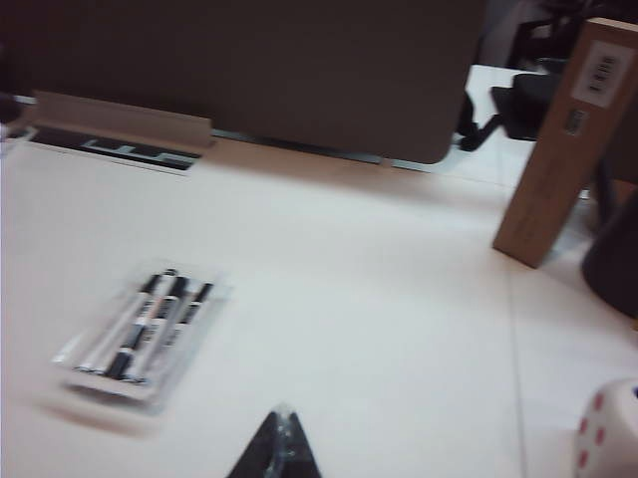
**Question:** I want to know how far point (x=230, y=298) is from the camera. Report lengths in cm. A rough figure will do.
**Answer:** 53 centimetres

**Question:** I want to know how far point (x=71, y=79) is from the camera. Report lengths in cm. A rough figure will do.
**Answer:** 86 centimetres

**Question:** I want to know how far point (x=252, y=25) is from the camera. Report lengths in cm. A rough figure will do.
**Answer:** 71 centimetres

